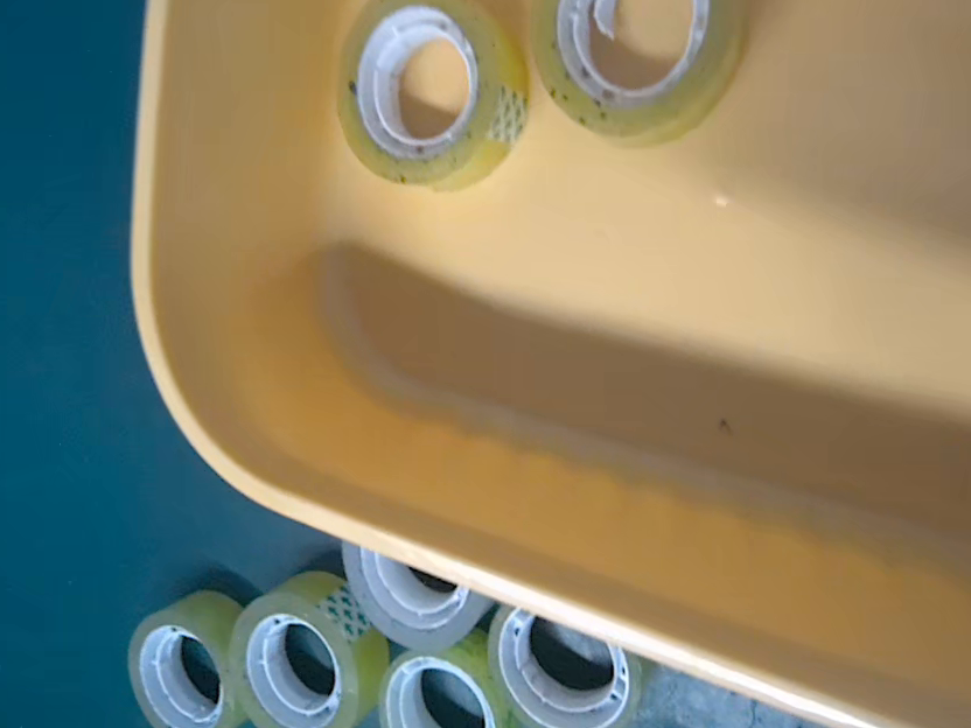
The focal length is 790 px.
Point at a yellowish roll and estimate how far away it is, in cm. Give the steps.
Position in the image: (418, 16)
Edges: (347, 36), (511, 143)
Apparent size = √((511 - 347)² + (143 - 36)²) = 196 px
Physical size ≈ 4.9 cm
Depth = focal length × physical size / apparent size = 790 × 4.9 / 196 = 19.8 cm
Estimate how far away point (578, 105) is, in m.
0.187
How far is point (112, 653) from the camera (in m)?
0.297
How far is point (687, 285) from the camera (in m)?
0.198
